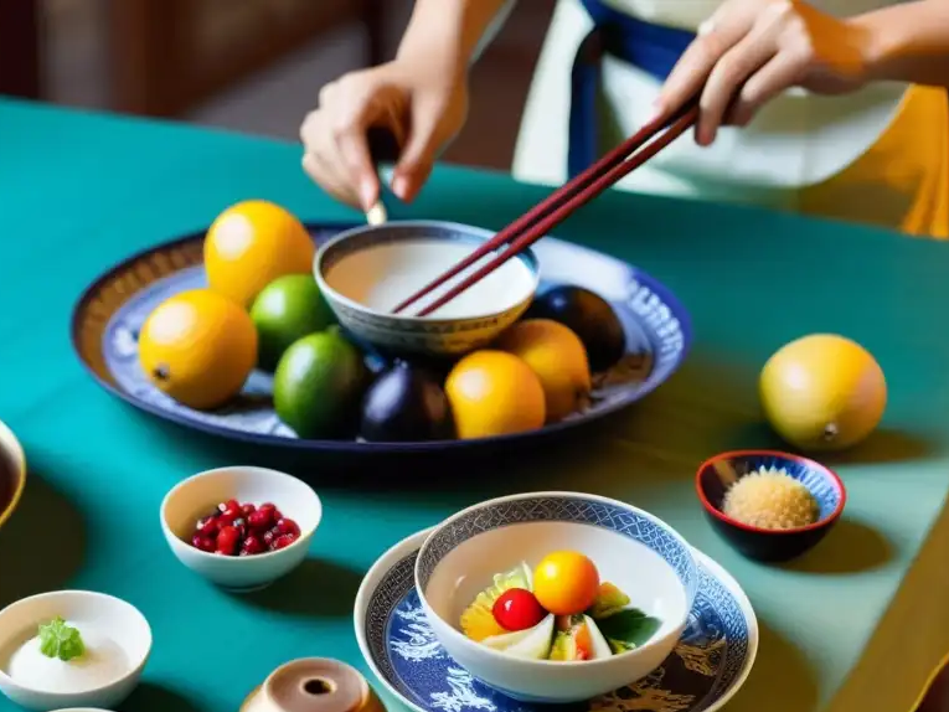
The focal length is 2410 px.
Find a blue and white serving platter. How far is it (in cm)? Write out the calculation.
Position in the image: (256, 411)
Edges: (77, 345), (687, 339)
Size in the image = sqrt((687 - 77)^2 + (345 - 339)^2) = 610 px
Actual size: about 40.2 cm
Distance = focal length * actual size / size in the image = 2410 * 40.2 / 610 = 158.8 cm
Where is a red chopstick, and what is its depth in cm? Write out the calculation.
Position in the image: (560, 205)
Edges: (391, 311), (696, 108)
Size in the image = sqrt((696 - 391)^2 + (311 - 108)^2) = 366 px
Actual size: about 23.1 cm
Distance = focal length * actual size / size in the image = 2410 * 23.1 / 366 = 152.1 cm
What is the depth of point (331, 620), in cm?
134.5
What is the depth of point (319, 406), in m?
1.445
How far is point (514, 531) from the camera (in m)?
1.350
